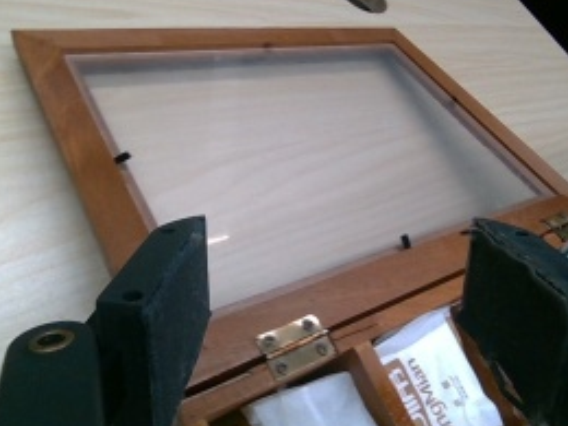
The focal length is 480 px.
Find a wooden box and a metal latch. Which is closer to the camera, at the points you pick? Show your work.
Wooden box: pixel (302, 134), depth ≈ 28.3 cm
Metal latch: pixel (296, 346), depth ≈ 15.5 cm
Depths: 15.5 < 28.3
Closer to the camera: metal latch
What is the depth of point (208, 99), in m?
0.268
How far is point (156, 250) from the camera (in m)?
0.084
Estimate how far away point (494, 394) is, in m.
0.190
